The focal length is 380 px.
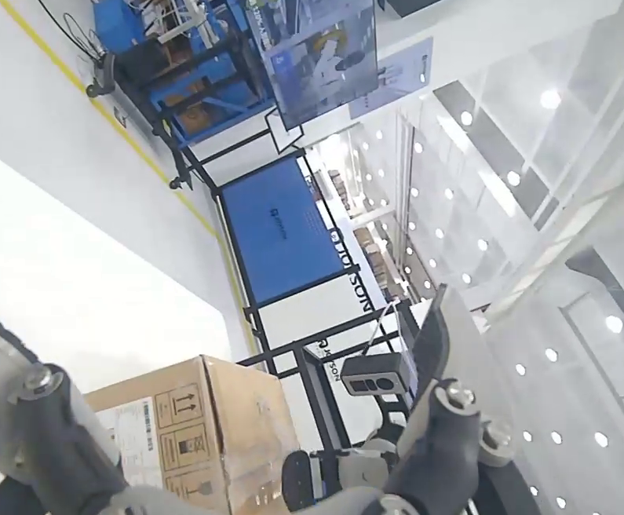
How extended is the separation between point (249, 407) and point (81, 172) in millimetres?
1754

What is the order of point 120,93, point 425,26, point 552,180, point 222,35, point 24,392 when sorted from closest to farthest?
1. point 24,392
2. point 120,93
3. point 222,35
4. point 425,26
5. point 552,180

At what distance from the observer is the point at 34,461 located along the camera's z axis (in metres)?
0.06

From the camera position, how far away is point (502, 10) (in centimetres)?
358.9

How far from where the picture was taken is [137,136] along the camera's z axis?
259.4 cm

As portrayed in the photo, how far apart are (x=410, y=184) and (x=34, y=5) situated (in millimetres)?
5000

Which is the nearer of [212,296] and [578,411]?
[212,296]

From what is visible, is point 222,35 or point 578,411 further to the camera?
point 578,411

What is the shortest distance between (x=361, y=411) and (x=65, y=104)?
2943mm

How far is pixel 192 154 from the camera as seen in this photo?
3.70 metres

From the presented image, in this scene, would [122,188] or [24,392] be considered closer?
[24,392]

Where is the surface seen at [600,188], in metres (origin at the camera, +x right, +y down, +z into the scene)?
(3.141, -0.749, 4.467)

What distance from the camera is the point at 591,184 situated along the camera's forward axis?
4.46 meters

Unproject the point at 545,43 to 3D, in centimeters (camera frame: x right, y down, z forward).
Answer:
(261.9, -240.5, 454.4)

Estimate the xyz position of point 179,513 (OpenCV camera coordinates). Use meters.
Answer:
(-0.021, 0.042, 0.056)

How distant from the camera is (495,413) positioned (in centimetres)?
9.0

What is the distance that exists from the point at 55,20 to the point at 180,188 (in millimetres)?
1420

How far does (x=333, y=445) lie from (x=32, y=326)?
91.4 centimetres

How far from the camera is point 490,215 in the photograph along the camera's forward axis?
550.8cm

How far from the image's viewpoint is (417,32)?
11.539 ft

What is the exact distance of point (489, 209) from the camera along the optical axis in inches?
216.74

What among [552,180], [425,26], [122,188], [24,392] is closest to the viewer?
[24,392]

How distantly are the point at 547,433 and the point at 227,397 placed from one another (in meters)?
6.41
